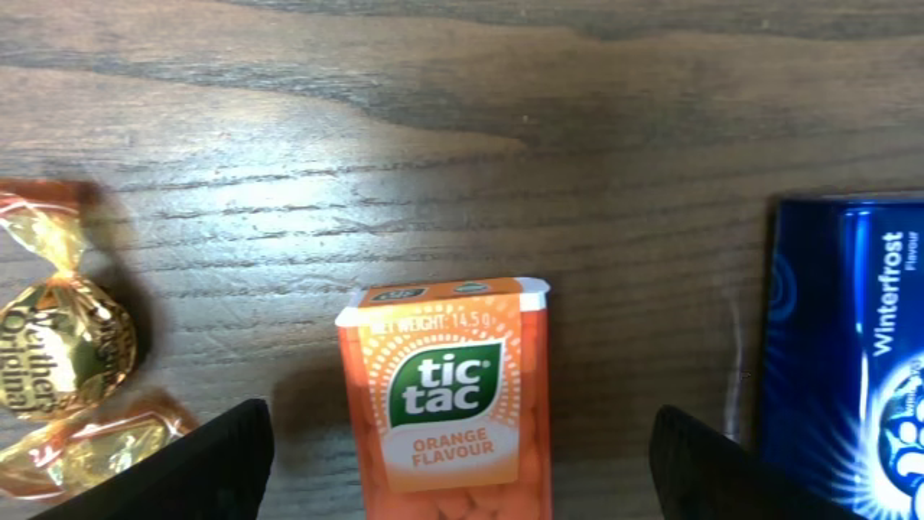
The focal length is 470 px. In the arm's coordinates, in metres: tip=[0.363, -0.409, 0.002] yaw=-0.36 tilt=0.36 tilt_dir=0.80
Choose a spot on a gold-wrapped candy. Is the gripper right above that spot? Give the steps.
Gold-wrapped candy: at (58, 340)
Spot straight below the gripper: (453, 434)
Error right in the image: about -0.073 m
Error up in the image: about 0.023 m
Image right, in the arm's axes = (cos(yaw), sin(yaw)) = (cos(-0.36), sin(-0.36)) = (0.936, -0.352)
Image up, in the arm's axes = (-sin(yaw), cos(yaw)) = (0.352, 0.936)
Move = error right * image right + error up * image up = -0.073 * (0.936, -0.352) + 0.023 * (0.352, 0.936) = (-0.060, 0.047) m
Goal = tip + move = (0.363, -0.409) + (-0.060, 0.047) = (0.303, -0.362) m
Distance to move = sqrt((-0.060)^2 + 0.047^2) = 0.076 m
Lined up (within 0.02 m)? 0.076 >= 0.02, so no
